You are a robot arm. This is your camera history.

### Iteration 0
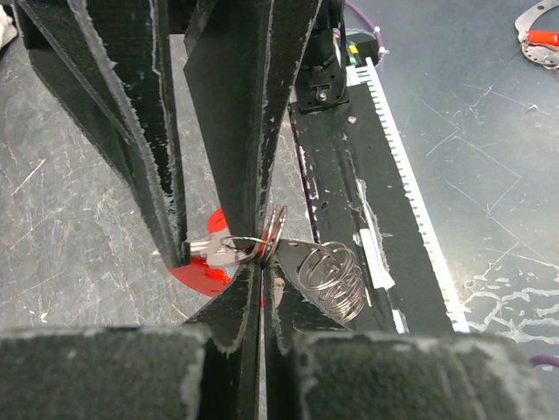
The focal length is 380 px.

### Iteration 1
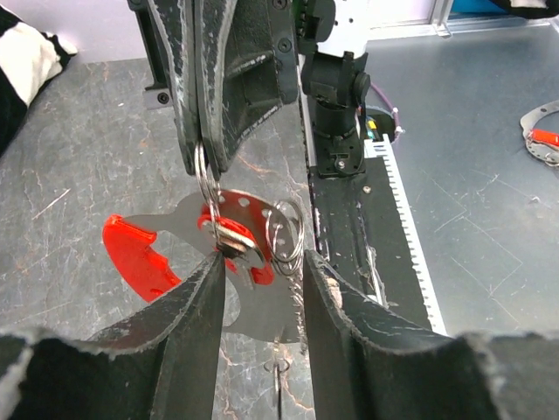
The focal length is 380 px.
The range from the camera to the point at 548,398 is 3.0 centimeters.
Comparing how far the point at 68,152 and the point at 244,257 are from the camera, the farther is the point at 68,152.
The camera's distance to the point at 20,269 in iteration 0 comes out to 46.6 centimeters.
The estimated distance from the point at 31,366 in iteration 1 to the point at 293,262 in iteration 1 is 11.9 centimeters.
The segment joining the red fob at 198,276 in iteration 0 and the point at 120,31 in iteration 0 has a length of 12.6 centimeters.
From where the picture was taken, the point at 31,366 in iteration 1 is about 3.2 centimeters away.
